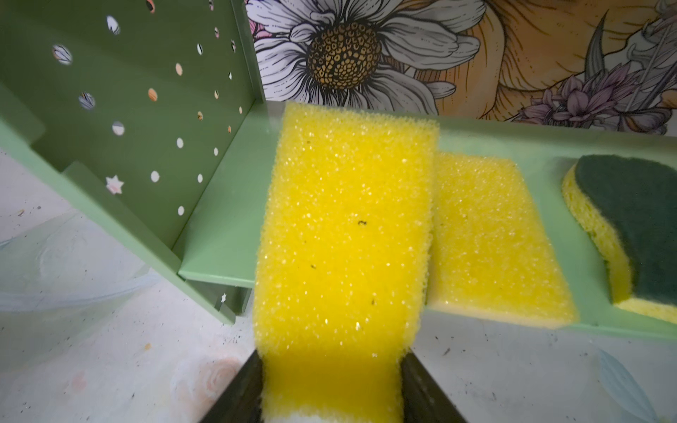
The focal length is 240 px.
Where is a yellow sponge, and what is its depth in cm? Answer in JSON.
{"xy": [342, 269], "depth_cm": 8.9}
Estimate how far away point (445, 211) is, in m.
0.153
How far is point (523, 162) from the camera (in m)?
0.212
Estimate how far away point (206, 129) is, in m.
0.184
